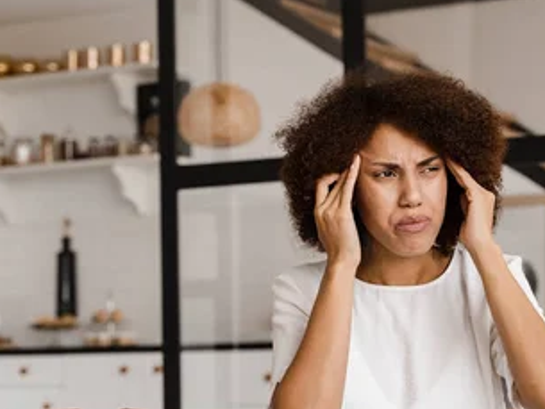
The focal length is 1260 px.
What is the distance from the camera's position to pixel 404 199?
178cm

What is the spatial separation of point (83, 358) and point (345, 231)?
434 centimetres

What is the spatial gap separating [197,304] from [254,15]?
2.72 ft

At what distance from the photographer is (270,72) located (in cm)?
353

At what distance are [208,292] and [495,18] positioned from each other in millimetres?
1104

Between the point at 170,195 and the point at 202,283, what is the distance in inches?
10.0

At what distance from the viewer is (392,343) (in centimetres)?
183

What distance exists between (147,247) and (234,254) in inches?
127

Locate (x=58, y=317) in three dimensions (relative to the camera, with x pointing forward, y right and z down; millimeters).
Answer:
(6707, -1124, 592)

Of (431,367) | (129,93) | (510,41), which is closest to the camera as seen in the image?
(431,367)

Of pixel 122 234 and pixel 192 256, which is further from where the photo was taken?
pixel 122 234

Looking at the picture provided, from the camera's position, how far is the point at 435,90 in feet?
6.15

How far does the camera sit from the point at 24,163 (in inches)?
266

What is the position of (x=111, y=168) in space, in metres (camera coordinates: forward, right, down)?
(6.56, -0.83, -0.18)

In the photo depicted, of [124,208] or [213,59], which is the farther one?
[124,208]

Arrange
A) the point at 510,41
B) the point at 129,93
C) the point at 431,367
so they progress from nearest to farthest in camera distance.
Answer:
the point at 431,367 → the point at 510,41 → the point at 129,93

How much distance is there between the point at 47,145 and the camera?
6.72 meters

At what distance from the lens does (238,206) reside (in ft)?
11.1

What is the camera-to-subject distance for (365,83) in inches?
76.5

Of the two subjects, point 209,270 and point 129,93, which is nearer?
point 209,270

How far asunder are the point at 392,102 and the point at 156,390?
4037 mm

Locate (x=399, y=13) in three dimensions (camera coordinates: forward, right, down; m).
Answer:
(3.55, 0.36, -0.54)

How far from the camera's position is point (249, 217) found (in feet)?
11.1
